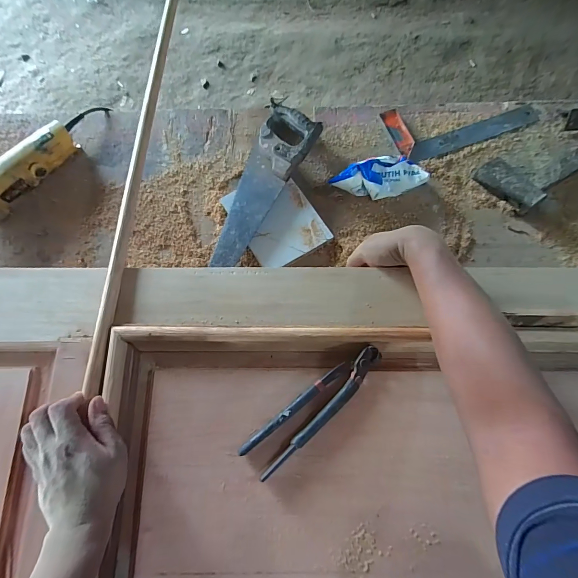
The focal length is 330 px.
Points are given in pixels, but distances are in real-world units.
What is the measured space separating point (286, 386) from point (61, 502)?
0.273 metres

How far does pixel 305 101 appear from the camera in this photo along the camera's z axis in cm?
174.0

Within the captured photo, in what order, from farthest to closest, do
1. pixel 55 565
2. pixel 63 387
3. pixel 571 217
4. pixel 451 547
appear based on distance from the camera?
1. pixel 571 217
2. pixel 63 387
3. pixel 451 547
4. pixel 55 565

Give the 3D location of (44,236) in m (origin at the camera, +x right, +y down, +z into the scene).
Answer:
(-0.450, -0.097, 0.608)

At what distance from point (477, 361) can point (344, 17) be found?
2.351 metres

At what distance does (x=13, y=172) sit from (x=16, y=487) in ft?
1.654

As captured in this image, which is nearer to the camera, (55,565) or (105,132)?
(55,565)

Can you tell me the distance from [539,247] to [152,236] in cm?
70.0

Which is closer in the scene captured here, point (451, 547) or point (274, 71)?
point (451, 547)

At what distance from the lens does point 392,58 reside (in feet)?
6.074

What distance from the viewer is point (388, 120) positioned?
2.185ft

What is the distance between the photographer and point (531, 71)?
6.172ft

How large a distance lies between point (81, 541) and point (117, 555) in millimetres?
98

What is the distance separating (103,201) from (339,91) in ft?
5.365

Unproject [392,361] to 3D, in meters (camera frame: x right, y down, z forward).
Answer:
(0.142, 0.099, 0.453)

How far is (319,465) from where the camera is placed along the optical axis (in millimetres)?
423

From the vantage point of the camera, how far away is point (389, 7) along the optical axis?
2000mm

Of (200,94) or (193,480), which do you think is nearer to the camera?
(193,480)

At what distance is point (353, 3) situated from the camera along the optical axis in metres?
1.998

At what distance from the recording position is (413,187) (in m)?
0.613

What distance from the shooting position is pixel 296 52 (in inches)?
73.37

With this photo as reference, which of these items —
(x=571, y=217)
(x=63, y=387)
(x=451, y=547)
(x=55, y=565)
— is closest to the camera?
(x=55, y=565)

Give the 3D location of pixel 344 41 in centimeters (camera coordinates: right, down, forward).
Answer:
(31.3, -139.5, 186.5)
